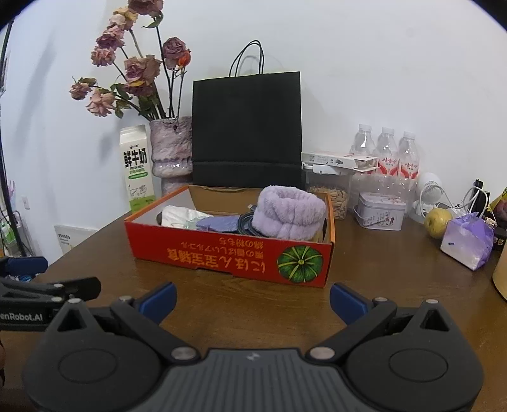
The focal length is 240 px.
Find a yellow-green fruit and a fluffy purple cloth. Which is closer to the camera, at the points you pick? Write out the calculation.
Yellow-green fruit: pixel (437, 218), depth ≈ 39.1 cm
Fluffy purple cloth: pixel (293, 213), depth ≈ 27.9 cm
Compare the depths: 27.9 < 39.1
Answer: fluffy purple cloth
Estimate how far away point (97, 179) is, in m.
0.745
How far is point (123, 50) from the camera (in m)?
0.515
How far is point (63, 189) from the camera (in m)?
0.809
